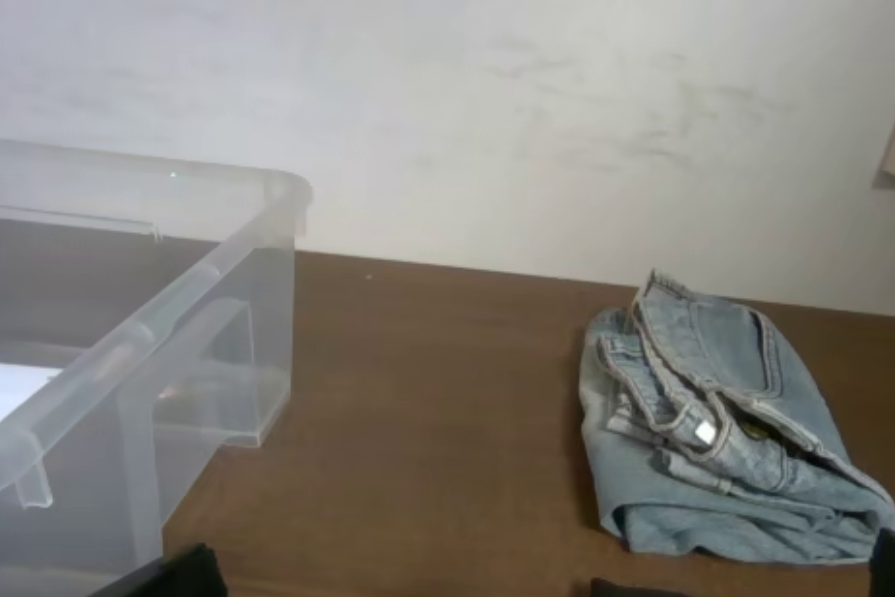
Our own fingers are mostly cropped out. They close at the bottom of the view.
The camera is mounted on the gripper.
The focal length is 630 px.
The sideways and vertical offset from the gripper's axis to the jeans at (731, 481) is 4.6 in to the right and 5.7 in down.
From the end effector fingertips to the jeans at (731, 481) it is 11.3 in.
